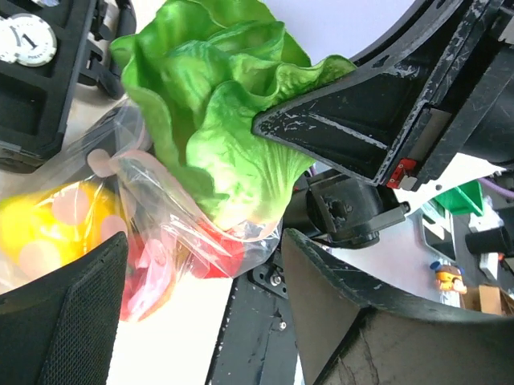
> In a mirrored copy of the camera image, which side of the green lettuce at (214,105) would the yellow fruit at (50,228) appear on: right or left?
right
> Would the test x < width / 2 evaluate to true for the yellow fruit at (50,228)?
yes
